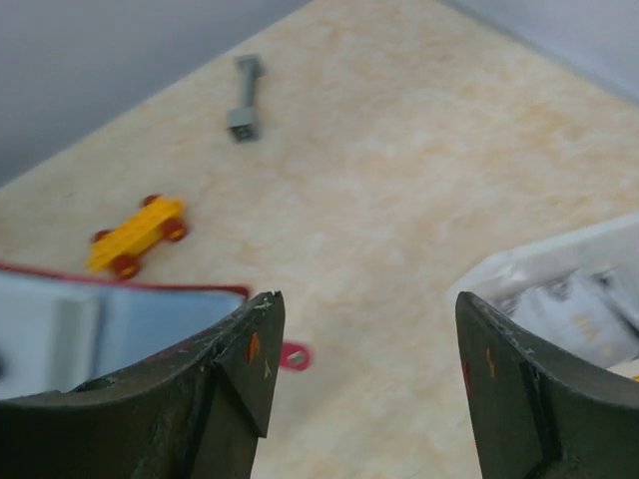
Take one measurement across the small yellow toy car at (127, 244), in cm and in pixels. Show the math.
True span ≈ 11.6 cm
Opposite edges: (91, 271), (183, 206)
Span in the image = √((183 − 91)² + (271 − 206)²) = 113 px
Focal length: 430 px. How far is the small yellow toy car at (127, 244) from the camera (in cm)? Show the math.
Distance from the camera = focal length × true span / span in the image = 430 × 11.6 / 113 = 44.1 cm
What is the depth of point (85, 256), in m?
0.496
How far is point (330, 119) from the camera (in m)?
0.561
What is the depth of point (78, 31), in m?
0.564
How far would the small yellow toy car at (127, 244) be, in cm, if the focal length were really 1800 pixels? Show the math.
Distance from the camera = focal length × true span / span in the image = 1800 × 11.6 / 113 = 184.8 cm
